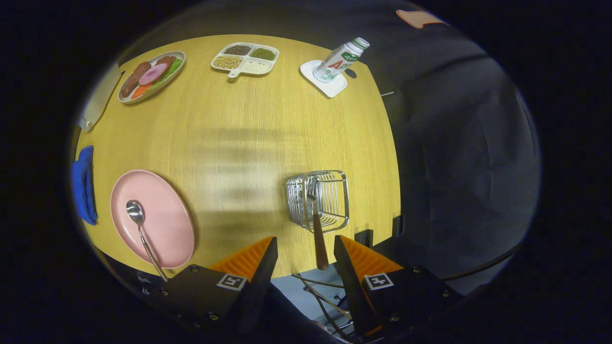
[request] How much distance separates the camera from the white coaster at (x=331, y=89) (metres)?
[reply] I'd say 0.404 metres.
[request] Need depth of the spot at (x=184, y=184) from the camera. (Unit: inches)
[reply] I'd say 9.0 inches.
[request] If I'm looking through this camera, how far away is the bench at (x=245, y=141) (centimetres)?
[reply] Depth: 29.3 centimetres.
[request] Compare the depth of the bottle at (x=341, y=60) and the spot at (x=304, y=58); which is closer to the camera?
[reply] That's the bottle at (x=341, y=60).
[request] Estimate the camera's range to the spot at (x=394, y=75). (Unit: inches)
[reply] 23.1 inches from the camera.
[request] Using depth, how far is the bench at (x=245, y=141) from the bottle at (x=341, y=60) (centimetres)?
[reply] Roughly 32.0 centimetres.
